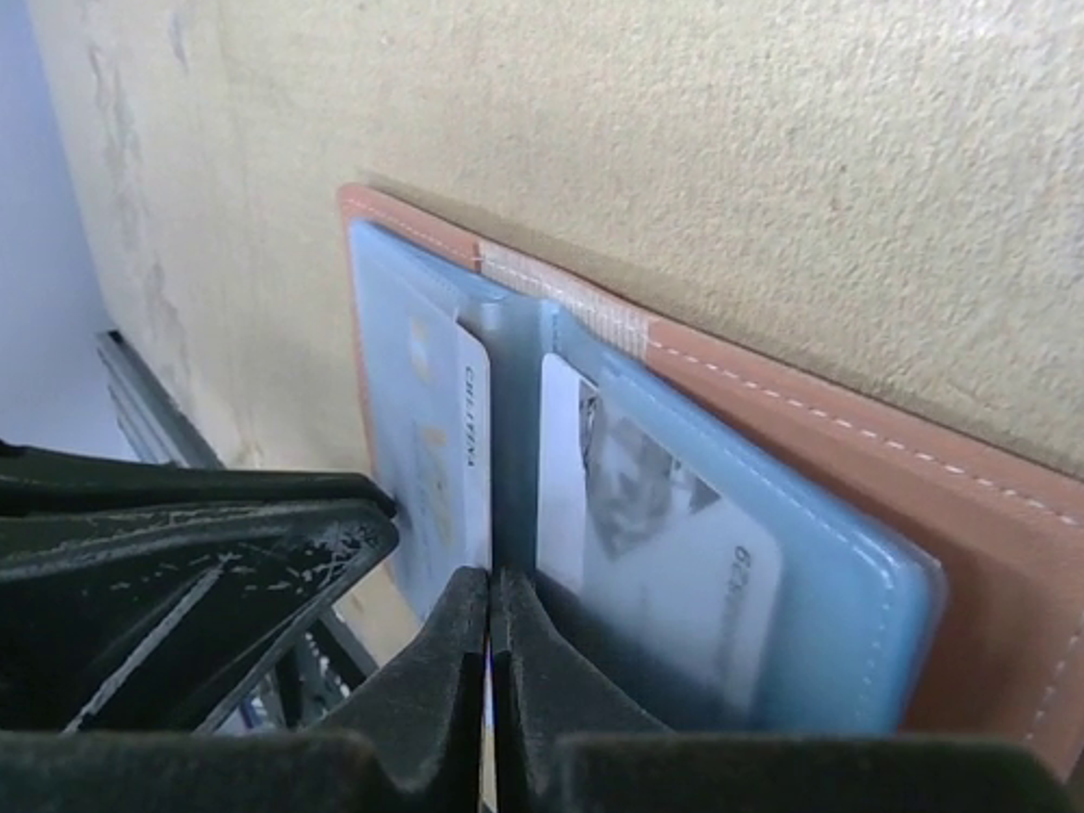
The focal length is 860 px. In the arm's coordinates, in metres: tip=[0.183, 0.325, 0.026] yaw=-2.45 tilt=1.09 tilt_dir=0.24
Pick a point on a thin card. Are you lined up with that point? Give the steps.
Thin card: at (662, 562)
Spot straight below the gripper: (559, 559)
Error right in the picture ≈ 0.039 m
Error up in the picture ≈ 0.026 m
Picture right, in the arm's axes = (cos(yaw), sin(yaw)) = (cos(-2.45), sin(-2.45)) = (-0.770, -0.638)
Picture up, in the arm's axes = (-sin(yaw), cos(yaw)) = (0.638, -0.770)
Move = error right × picture right + error up × picture up = 0.039 × (-0.770, -0.638) + 0.026 × (0.638, -0.770) = (-0.013, -0.045) m
New position = tip + move = (0.183, 0.325) + (-0.013, -0.045) = (0.170, 0.280) m
Length of the move = √((-0.013)² + (-0.045)²) = 0.047 m
Lined up (within 0.02 m)? 0.047 ≥ 0.02, so no
